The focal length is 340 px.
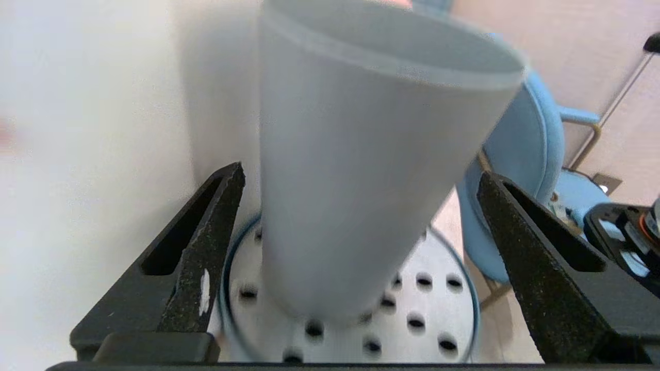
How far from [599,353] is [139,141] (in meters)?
0.122

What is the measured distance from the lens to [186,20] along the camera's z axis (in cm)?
8.6

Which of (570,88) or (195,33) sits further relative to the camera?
(570,88)

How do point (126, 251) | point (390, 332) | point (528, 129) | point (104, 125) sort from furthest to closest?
1. point (528, 129)
2. point (390, 332)
3. point (126, 251)
4. point (104, 125)

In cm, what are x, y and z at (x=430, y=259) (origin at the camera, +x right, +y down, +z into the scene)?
(5.6, 3.9, 18.8)

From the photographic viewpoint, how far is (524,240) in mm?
96

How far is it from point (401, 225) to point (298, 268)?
0.047m

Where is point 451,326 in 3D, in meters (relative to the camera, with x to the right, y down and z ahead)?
(0.057, 0.064, 0.156)

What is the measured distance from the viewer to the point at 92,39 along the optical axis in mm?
76

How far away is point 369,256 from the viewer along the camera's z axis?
0.124 m

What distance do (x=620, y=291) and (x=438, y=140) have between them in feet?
0.171

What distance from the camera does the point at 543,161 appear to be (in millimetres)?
555

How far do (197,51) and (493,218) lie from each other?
4.29 inches

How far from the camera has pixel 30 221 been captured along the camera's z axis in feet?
0.308

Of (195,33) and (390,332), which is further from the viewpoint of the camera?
(390,332)

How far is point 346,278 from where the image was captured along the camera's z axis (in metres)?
0.133

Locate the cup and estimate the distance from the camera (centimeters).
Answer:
(361,180), 9.7 centimeters

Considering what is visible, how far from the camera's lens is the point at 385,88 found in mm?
77
